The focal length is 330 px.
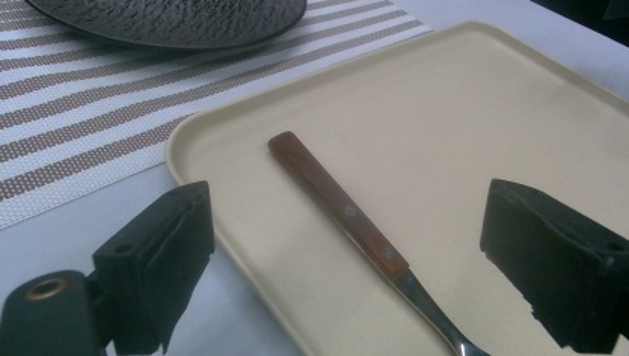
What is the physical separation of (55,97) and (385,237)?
0.652 feet

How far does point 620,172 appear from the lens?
0.828 feet

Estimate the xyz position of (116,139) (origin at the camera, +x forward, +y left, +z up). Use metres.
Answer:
(0.177, 0.107, 0.021)

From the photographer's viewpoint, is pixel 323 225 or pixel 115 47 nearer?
pixel 323 225

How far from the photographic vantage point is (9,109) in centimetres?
17.4

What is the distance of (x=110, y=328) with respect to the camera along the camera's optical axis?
6.2 centimetres

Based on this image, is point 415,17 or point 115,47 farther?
point 415,17

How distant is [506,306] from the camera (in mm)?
160

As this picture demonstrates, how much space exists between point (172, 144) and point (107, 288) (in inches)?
4.59

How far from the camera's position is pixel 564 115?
0.955ft

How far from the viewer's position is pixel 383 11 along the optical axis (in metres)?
0.36

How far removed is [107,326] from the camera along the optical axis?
61 mm

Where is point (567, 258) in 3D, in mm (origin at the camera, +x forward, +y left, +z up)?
(66, -51, -16)

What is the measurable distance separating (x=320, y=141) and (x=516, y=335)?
143mm

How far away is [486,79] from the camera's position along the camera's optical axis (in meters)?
0.30

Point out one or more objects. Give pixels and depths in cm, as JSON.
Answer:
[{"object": "tray", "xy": [448, 131], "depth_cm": 24.1}, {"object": "fork", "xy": [343, 211], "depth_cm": 16.5}, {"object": "plate", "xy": [169, 14], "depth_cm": 25.1}]
